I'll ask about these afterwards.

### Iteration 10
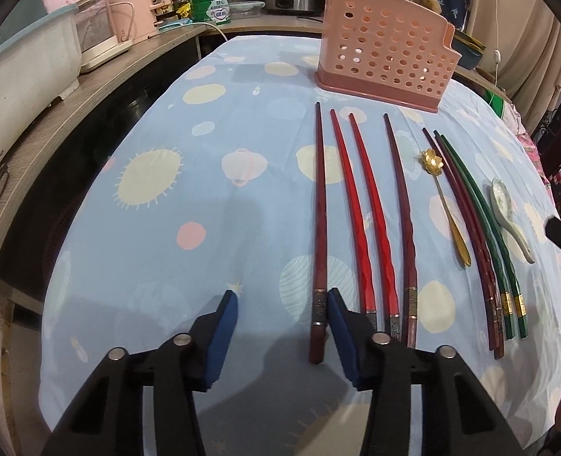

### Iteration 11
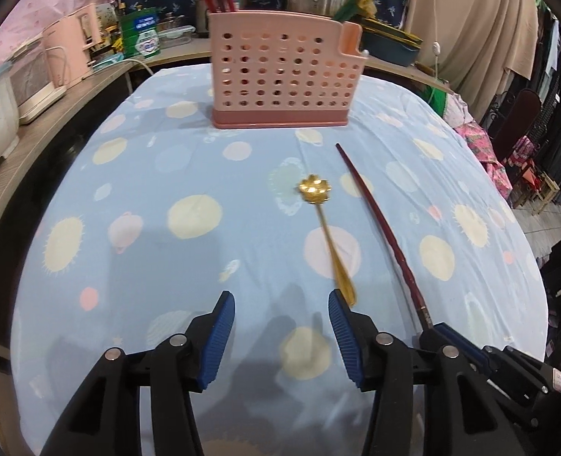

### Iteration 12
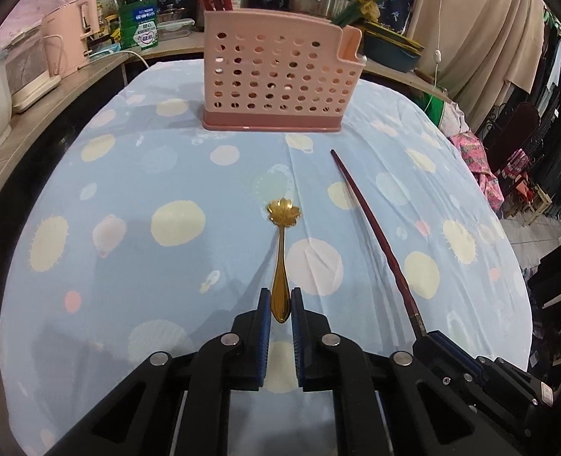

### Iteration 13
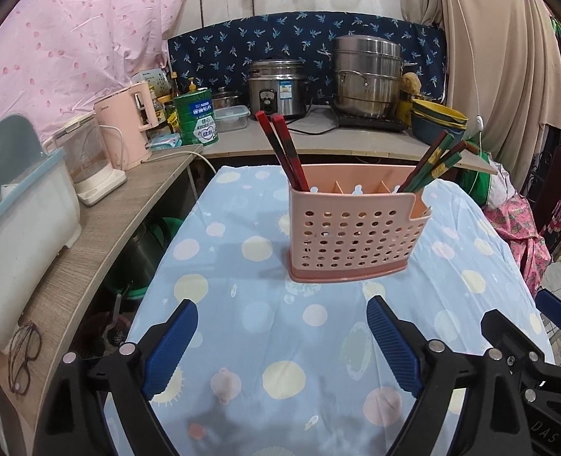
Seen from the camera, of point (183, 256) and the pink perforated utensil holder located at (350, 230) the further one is point (183, 256).
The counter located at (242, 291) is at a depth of 30.6 cm.
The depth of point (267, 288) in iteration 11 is 15.6 cm.
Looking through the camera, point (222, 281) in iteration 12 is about 15.8 cm away.
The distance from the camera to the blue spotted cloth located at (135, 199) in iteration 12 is 18.4 cm.
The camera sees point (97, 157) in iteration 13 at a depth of 45.0 cm.
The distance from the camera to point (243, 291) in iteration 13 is 30.6 cm.
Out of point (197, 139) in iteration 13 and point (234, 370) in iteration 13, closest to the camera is point (234, 370) in iteration 13.
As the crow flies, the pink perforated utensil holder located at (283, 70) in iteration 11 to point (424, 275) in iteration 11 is 24.9 cm.
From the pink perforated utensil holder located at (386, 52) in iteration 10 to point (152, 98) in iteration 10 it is 56.5 cm.
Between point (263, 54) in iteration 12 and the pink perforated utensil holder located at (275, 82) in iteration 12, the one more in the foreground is point (263, 54) in iteration 12.
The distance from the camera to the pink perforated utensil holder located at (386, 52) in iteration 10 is 19.0 cm.
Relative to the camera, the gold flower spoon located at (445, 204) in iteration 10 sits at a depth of 16.5 cm.
